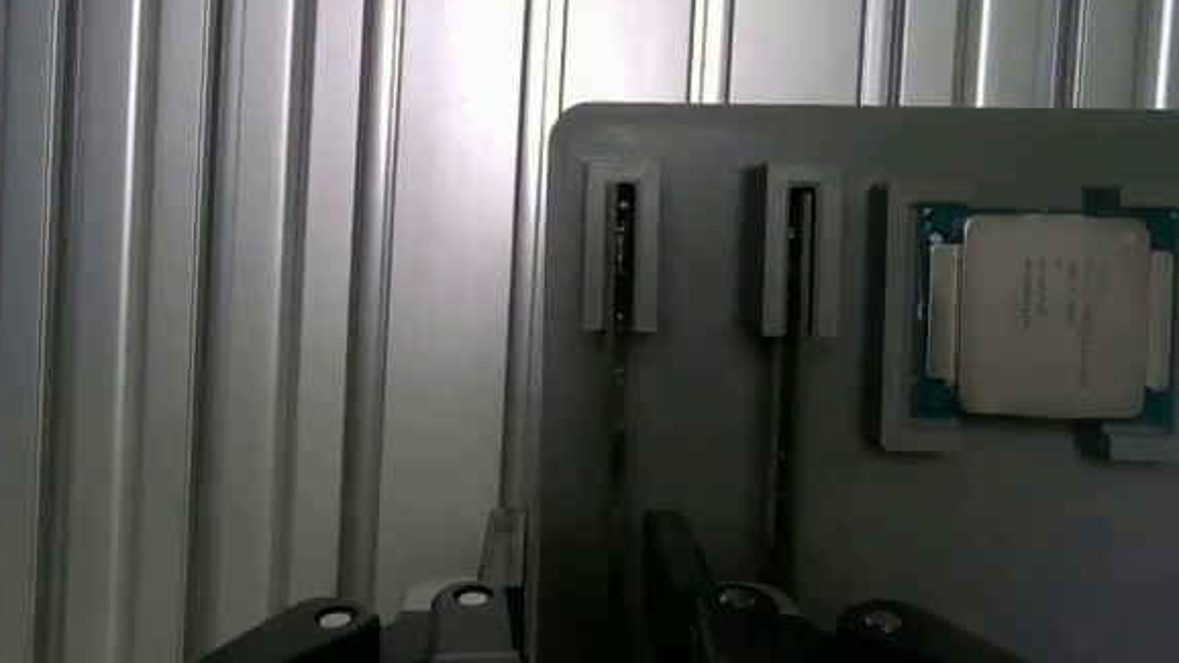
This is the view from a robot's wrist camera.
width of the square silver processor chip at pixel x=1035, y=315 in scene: 4 centimetres
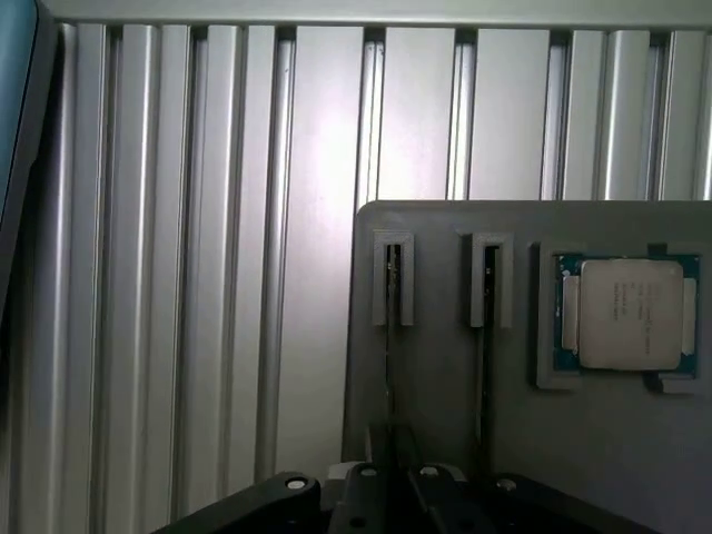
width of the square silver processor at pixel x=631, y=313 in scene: 4 centimetres
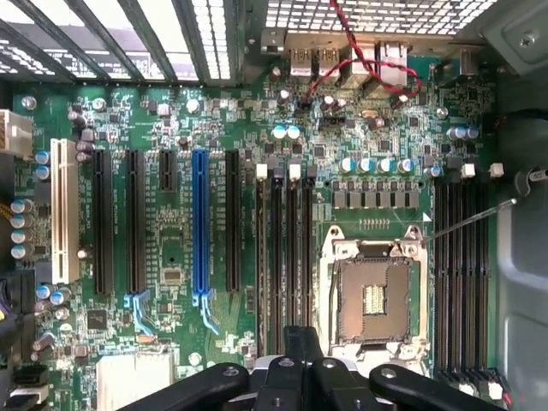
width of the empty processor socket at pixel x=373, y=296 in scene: 5 centimetres
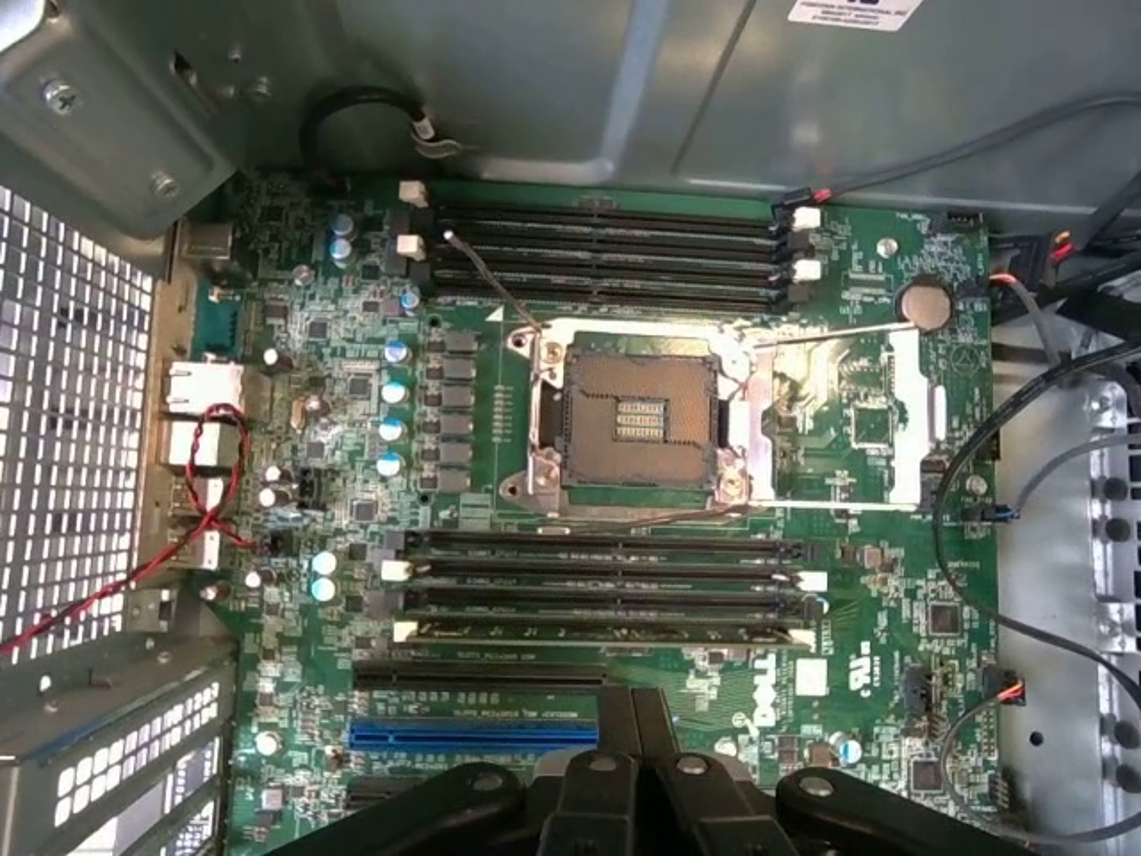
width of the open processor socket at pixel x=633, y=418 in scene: 7 centimetres
